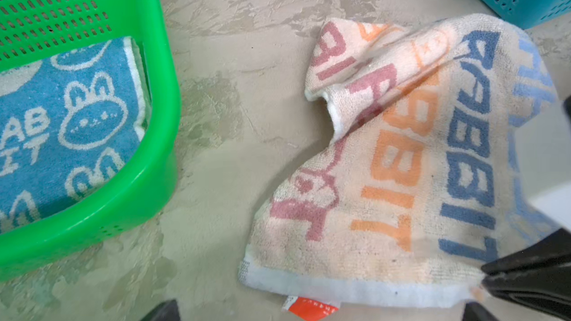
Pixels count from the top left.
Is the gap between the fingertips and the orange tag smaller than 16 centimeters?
yes
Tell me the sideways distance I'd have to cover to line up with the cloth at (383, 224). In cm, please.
4.5 to the right
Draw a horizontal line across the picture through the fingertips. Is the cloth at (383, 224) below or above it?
above
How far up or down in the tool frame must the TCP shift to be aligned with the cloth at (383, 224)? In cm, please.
6.8 down
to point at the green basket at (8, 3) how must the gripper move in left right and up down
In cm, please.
27.7 to the left, 5.2 up
